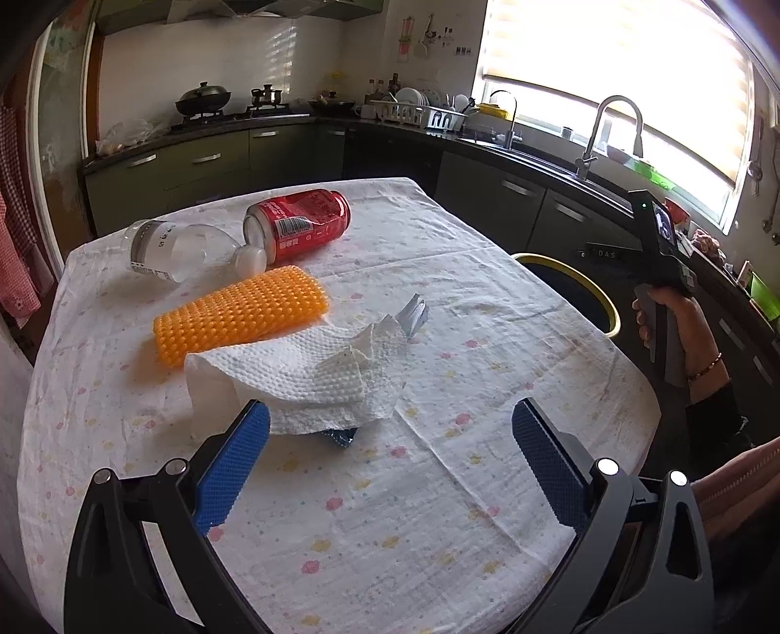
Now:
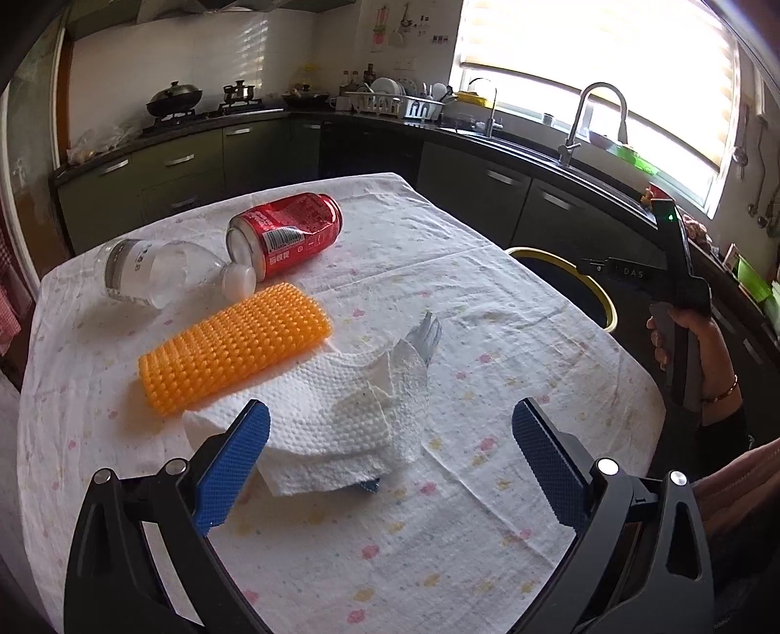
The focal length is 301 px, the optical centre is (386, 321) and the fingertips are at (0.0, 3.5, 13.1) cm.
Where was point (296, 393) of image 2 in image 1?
[287, 353]
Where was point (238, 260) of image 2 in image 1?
[251, 243]
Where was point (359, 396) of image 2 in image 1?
[340, 356]
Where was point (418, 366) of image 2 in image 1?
[399, 336]
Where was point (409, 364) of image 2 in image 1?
[391, 334]
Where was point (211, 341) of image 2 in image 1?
[220, 306]
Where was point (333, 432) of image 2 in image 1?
[313, 384]
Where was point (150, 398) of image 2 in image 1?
[160, 354]
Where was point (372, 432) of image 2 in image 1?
[346, 387]
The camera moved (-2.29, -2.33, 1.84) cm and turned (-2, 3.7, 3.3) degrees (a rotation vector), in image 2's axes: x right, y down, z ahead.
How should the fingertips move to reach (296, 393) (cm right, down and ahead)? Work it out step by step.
Same point in image 1: (287, 353)
Lens distortion: small
Corrected for the turn = (287, 353) rotated by (2, -3.7, -3.3) degrees = (267, 349)
Shift in y = 349 - 393 = -44 px
Pixels from centre = 349 - 321 = 28 px
Depth = (focal length · move down - pixels from centre · move ahead) / shift = (301 · (-2.33) - 28 · 1.84) / (-44) = (-701.33 - 51.52) / (-44) = -752.85 / (-44) = 17.1 cm
Right of the camera ≈ -5.4 cm
Down from the camera ≈ 4.3 cm
From the fingertips = (right, down, depth) - fingertips = (-5.4, 4.3, 17.1) - (0.0, 3.5, 13.1) = (-5.4, 0.8, 4.0) cm
Between the fingers? no
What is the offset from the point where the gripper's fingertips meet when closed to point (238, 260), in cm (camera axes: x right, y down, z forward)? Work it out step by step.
Same point in image 1: (251, 243)
Lens distortion: large, but it mostly cancels out here
Corrected for the turn = (251, 243) rotated by (2, -3.7, -3.3) degrees = (221, 238)
Shift in y = 238 - 260 = -22 px
Pixels from centre = 238 - 321 = -83 px
Depth = (focal length · move down - pixels from centre · move ahead) / shift = (301 · (-2.33) - (-83) · 1.84) / (-22) = (-701.33 - (-152.72)) / (-22) = -548.61 / (-22) = 24.9 cm
Right of the camera ≈ -13.7 cm
Down from the camera ≈ -5.7 cm
From the fingertips = (right, down, depth) - fingertips = (-13.7, -5.7, 24.9) - (0.0, 3.5, 13.1) = (-13.7, -9.2, 11.8) cm
Between the fingers? no
